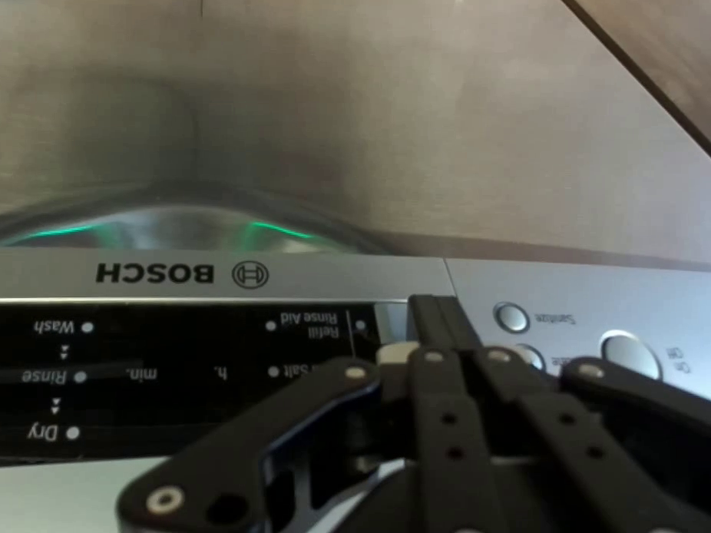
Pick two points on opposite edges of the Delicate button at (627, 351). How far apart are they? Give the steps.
Actual span ≈ 2.0 cm
Edges: (604, 342), (659, 364)
Apparent span = √((659 − 604)² + (364 − 342)²) = 59 px
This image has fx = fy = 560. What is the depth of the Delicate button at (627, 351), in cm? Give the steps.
Distance = focal length × actual span ÷ apparent span = 560 × 2.0 ÷ 59 = 19.0 cm
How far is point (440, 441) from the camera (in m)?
0.091
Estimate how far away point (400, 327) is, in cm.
18.3
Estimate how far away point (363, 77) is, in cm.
31.1
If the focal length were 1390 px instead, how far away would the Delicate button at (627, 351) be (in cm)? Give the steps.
Distance = focal length × actual span ÷ apparent span = 1390 × 2.0 ÷ 59 = 47.1 cm
